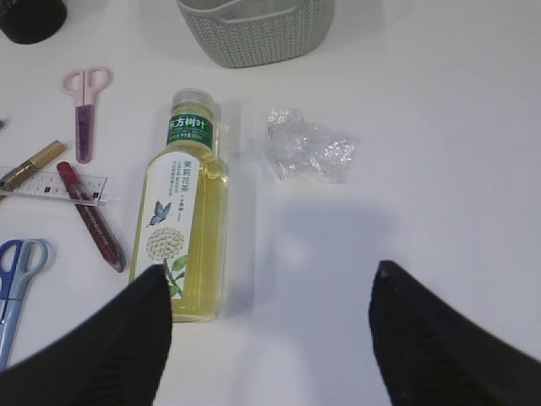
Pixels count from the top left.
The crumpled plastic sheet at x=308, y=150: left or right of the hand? Right
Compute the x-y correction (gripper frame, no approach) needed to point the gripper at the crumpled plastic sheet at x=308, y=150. 0.04 meters right; 0.05 meters down
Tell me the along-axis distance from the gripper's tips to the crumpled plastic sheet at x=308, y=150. 0.26 meters
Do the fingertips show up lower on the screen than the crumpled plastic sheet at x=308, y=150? Yes
